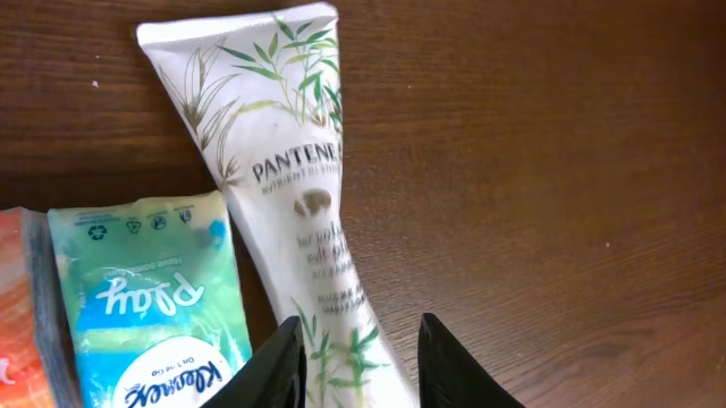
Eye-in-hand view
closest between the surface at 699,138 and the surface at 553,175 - the surface at 553,175
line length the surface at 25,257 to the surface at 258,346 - 87 mm
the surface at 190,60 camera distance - 133 mm
